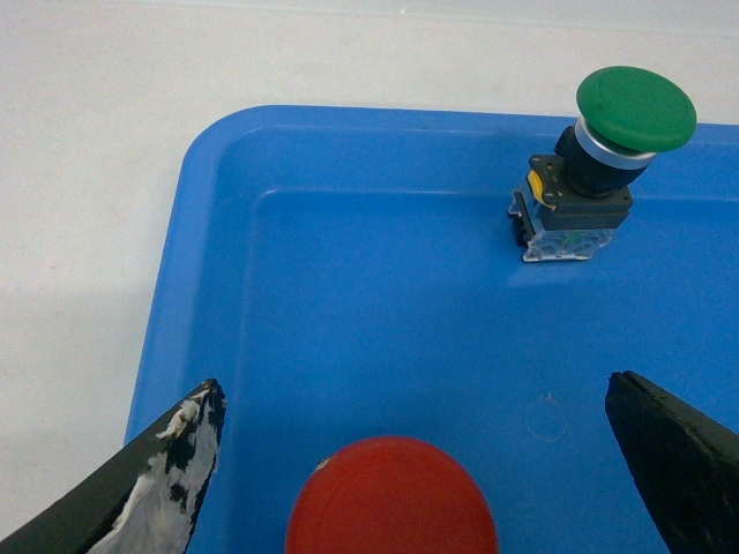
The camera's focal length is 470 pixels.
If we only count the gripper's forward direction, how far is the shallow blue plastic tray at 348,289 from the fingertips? Around 8.4 cm.
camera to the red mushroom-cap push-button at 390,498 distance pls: Around 7.9 cm.
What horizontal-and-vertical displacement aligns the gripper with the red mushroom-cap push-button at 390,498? Left by 0.7 cm and down by 0.1 cm.
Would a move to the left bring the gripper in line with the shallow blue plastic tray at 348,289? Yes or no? Yes.
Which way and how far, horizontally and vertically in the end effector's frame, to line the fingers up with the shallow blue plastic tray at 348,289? Left by 2.0 cm and down by 2.5 cm.
